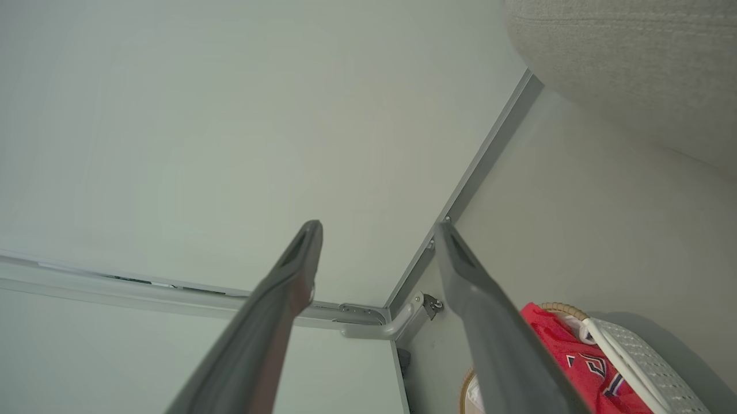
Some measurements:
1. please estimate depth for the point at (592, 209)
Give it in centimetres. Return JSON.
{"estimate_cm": 48}
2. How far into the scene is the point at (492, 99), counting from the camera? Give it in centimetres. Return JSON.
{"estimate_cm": 64}
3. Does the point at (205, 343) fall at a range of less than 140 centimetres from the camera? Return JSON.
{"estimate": true}
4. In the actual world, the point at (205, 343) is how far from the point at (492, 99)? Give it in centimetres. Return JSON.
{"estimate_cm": 89}
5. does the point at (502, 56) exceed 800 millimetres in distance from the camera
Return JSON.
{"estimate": false}
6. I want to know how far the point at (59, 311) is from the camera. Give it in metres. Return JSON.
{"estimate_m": 0.60}
